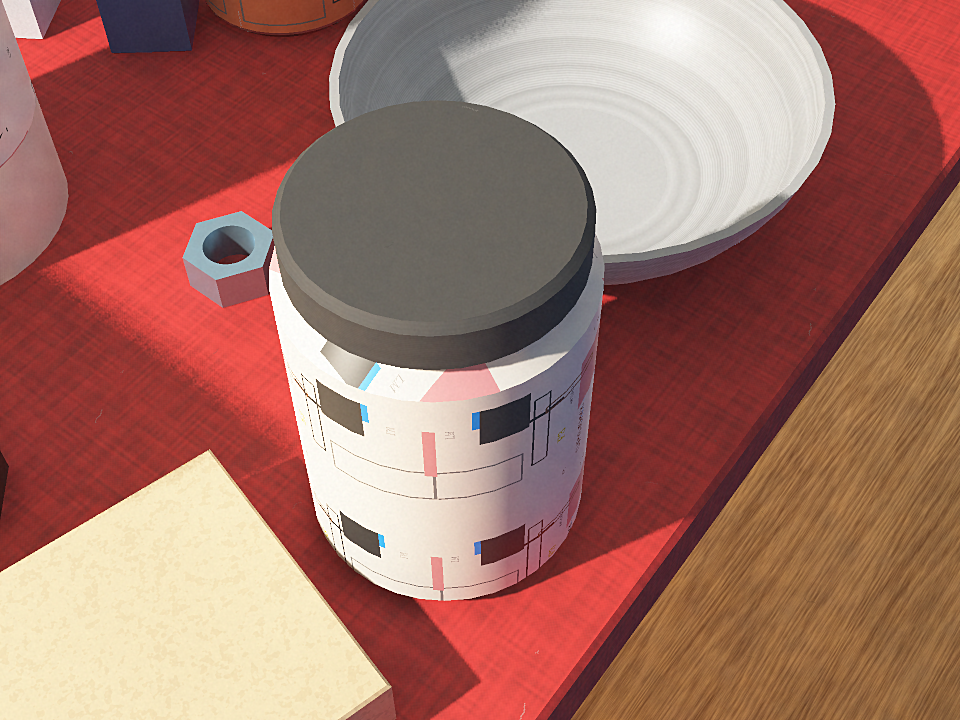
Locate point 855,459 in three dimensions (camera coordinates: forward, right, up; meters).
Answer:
(1.269, 0.373, -0.099)

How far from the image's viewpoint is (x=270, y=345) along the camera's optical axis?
393 millimetres

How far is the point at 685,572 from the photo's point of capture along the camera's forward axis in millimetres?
1194

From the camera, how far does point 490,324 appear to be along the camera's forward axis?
25.1 centimetres

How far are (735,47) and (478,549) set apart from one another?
0.709ft

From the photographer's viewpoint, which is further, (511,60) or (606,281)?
(511,60)

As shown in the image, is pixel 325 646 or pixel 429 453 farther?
pixel 325 646

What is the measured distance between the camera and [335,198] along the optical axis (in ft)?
0.888

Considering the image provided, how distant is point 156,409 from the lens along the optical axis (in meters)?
0.378

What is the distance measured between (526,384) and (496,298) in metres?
0.023

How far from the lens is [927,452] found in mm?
1274

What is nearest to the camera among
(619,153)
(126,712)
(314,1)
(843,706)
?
(126,712)

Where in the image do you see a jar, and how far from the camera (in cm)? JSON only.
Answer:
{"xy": [439, 341], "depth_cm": 25.2}

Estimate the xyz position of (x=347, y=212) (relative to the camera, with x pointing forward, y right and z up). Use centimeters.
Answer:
(26.8, -2.8, 3.1)

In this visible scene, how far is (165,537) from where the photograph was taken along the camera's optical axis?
32.8 centimetres

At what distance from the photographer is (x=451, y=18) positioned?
448 millimetres

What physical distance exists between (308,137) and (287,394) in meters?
0.112

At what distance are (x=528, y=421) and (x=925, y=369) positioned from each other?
45.37 inches
